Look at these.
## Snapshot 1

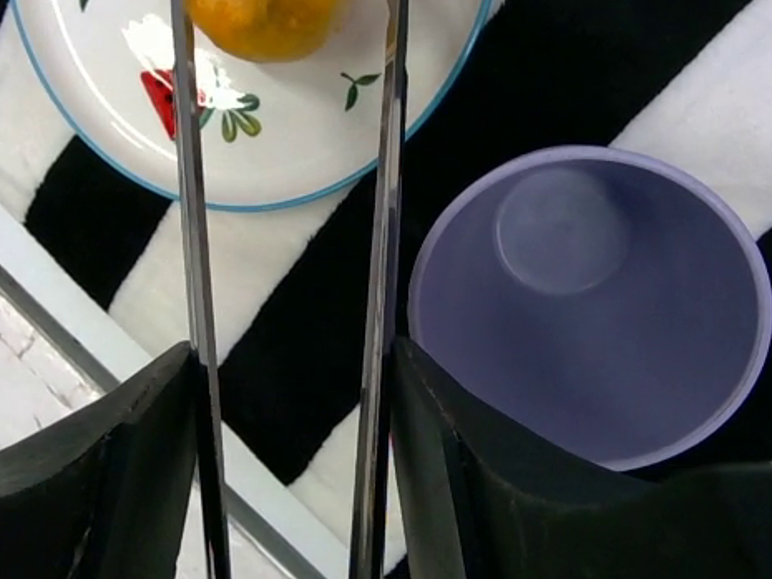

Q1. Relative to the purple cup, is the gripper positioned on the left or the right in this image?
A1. left

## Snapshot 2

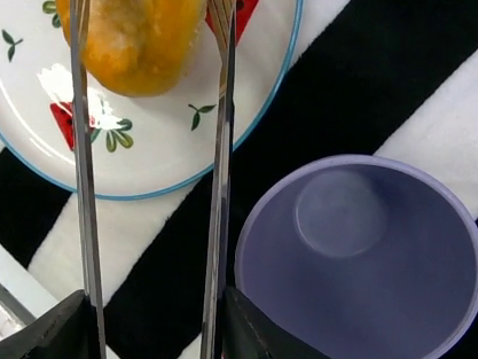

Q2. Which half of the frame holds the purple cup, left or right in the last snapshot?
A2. right

